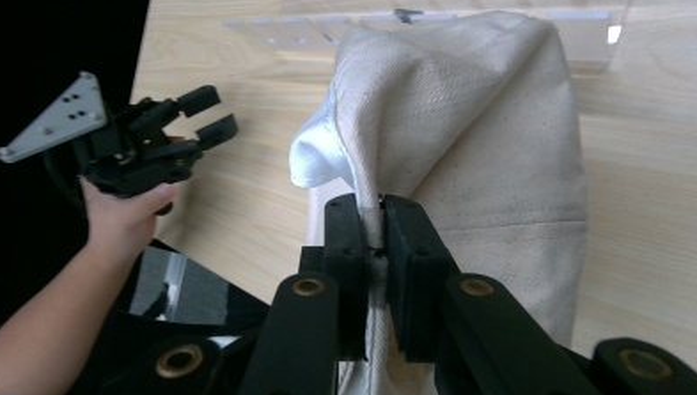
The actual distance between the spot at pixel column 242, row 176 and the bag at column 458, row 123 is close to 32 cm.
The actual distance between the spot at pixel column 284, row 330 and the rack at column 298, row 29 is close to 29 cm.
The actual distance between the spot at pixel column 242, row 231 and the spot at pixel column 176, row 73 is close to 24 cm.
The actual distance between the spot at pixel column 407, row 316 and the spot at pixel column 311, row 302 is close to 2 cm.
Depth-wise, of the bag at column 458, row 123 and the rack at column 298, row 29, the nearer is the bag.
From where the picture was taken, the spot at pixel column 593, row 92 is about 24 cm away.
